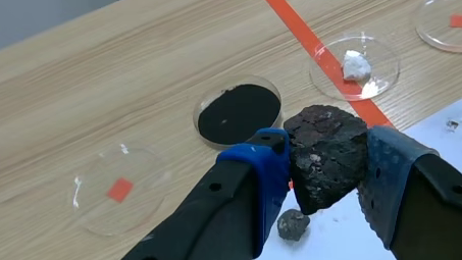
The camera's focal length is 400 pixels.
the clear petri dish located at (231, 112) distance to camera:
39.4 cm
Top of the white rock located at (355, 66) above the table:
1.5 cm
